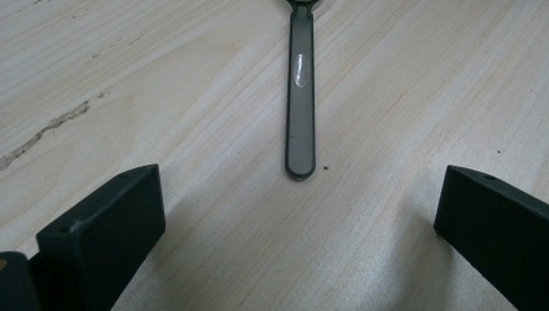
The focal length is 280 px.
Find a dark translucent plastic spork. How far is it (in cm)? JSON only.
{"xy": [299, 156], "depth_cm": 10.7}
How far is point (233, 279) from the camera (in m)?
0.09
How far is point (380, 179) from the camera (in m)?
0.11
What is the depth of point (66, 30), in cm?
14.1
